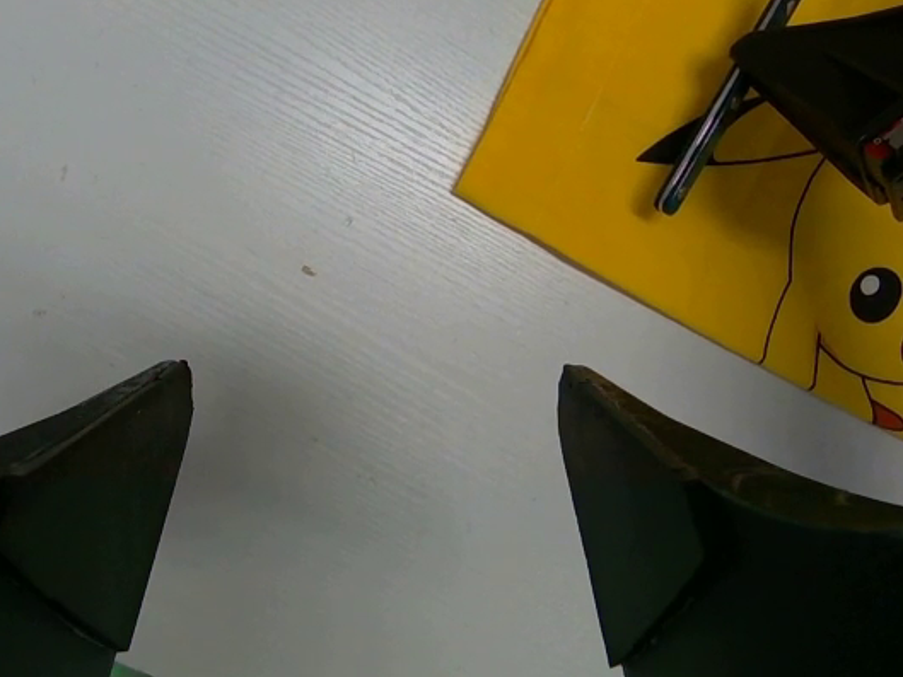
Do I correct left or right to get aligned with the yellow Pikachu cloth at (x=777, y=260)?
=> right
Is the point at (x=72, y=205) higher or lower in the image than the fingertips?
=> higher
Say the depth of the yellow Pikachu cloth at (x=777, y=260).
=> approx. 0.335 m
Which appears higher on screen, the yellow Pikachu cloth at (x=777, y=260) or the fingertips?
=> the yellow Pikachu cloth at (x=777, y=260)
